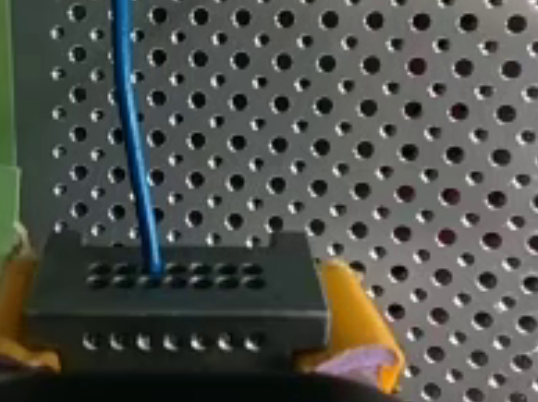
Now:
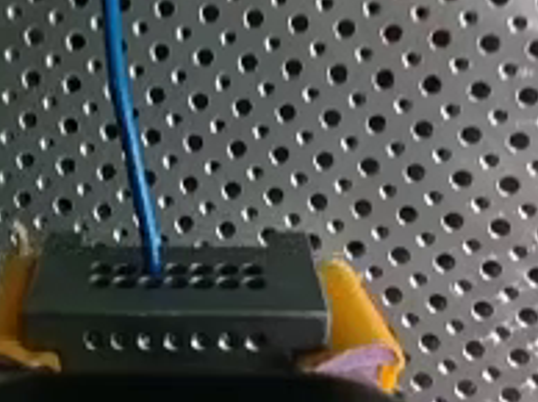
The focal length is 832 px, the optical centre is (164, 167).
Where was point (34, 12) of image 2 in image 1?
[77, 72]
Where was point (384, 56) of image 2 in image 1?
[410, 87]
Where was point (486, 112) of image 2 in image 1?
[514, 132]
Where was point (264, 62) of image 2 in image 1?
[296, 102]
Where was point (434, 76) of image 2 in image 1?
[460, 102]
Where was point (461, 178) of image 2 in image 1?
[496, 197]
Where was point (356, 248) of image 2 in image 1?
[399, 269]
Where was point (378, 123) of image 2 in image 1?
[410, 150]
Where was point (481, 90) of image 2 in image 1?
[507, 112]
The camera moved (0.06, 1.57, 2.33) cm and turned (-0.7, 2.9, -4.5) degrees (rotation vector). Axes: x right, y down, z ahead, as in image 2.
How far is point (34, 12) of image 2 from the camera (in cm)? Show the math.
In image 1: (77, 72)
Lens distortion: small
With the camera's turn undone = (77, 72) rotated by (0.7, -2.9, 4.5) degrees = (42, 53)
Shift in y = 53 - 12 = 41 px
Pixels from centre = 53 - 167 = -114 px
Depth = (focal length * move down - pixels from centre * move ahead) / shift = (832 * 1.57 - (-114) * 2.33) / 41 = (1306.24 - (-265.62)) / 41 = 1571.86 / 41 = 38.3 cm
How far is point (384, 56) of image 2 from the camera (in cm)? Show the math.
In image 1: (410, 87)
Lens distortion: small
With the camera's turn undone = (410, 87) rotated by (0.7, -2.9, 4.5) degrees = (371, 96)
Shift in y = 96 - 56 = 40 px
Pixels from centre = 96 - 167 = -71 px
Depth = (focal length * move down - pixels from centre * move ahead) / shift = (832 * 1.57 - (-71) * 2.33) / 40 = (1306.24 - (-165.43)) / 40 = 1471.67 / 40 = 36.8 cm
